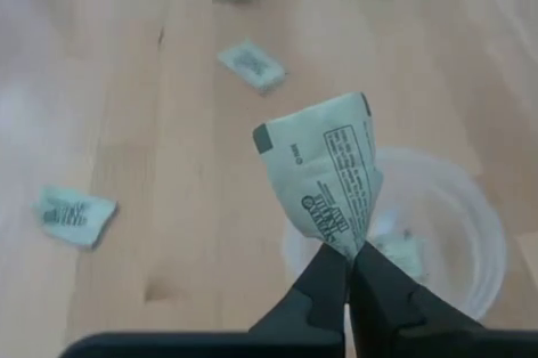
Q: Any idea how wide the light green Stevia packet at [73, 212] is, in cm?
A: 3.5 cm
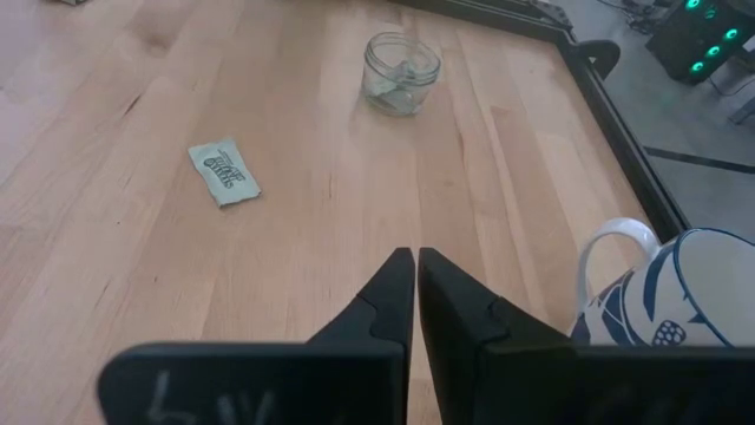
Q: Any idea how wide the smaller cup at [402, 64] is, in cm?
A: 6.6 cm
